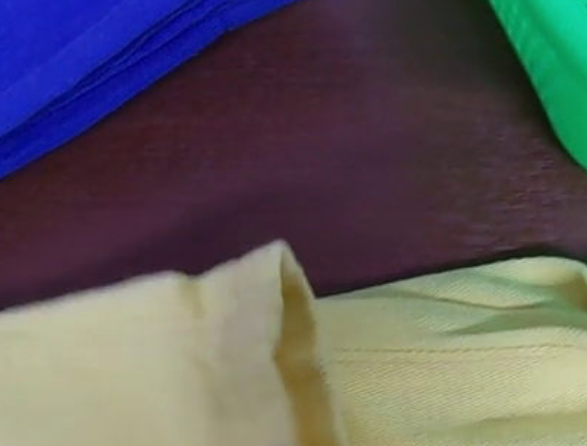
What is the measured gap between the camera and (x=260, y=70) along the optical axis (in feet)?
0.790

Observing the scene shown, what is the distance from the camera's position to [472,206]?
8.30 inches

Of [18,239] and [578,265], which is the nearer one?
[578,265]

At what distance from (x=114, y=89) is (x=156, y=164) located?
0.034 m

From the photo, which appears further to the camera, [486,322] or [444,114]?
[444,114]

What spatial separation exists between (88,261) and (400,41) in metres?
0.149

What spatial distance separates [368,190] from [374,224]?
0.013m

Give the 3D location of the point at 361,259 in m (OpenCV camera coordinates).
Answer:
(0.023, 0.013, 0.210)

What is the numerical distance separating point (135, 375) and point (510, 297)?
11.9cm

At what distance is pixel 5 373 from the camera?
0.570 ft

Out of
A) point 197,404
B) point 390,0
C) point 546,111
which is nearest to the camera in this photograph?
point 197,404

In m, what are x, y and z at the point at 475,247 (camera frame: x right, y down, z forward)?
(0.062, 0.009, 0.206)

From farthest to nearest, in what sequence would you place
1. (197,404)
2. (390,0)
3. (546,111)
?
1. (390,0)
2. (546,111)
3. (197,404)

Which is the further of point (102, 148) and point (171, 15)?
point (102, 148)

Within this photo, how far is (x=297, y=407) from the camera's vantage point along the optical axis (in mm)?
171

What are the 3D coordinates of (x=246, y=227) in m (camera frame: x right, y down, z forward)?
(-0.017, 0.002, 0.218)

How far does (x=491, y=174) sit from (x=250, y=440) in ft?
0.405

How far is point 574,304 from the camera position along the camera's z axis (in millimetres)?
185

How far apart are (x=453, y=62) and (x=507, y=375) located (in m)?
0.123

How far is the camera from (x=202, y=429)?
0.577 feet

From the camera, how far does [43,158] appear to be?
239 mm

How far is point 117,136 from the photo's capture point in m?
0.238

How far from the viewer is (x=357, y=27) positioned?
243 millimetres
